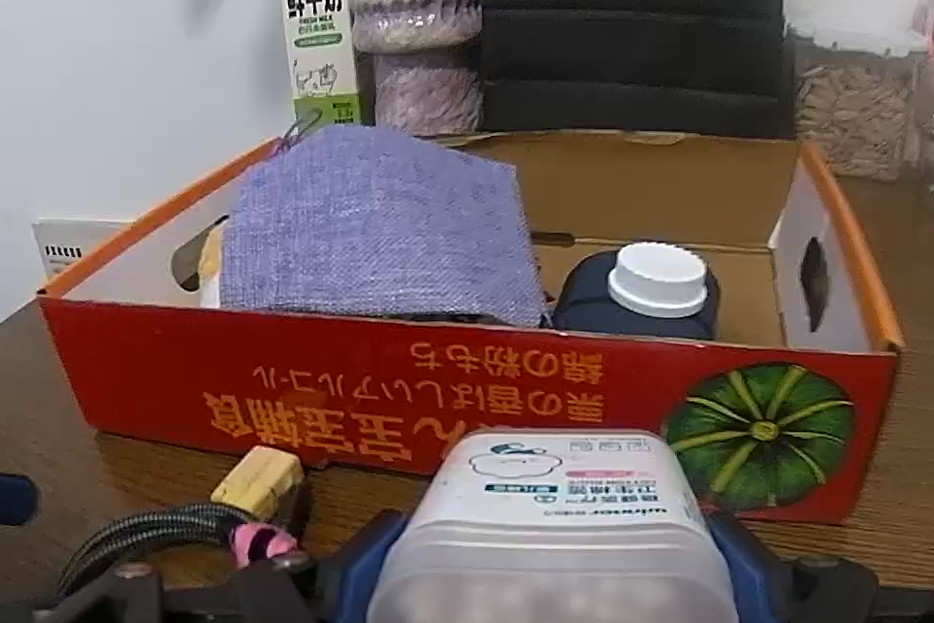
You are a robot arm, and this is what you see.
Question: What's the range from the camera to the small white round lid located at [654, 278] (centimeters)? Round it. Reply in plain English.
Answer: Estimated at 29 centimeters.

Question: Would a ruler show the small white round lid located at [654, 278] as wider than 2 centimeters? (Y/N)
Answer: Y

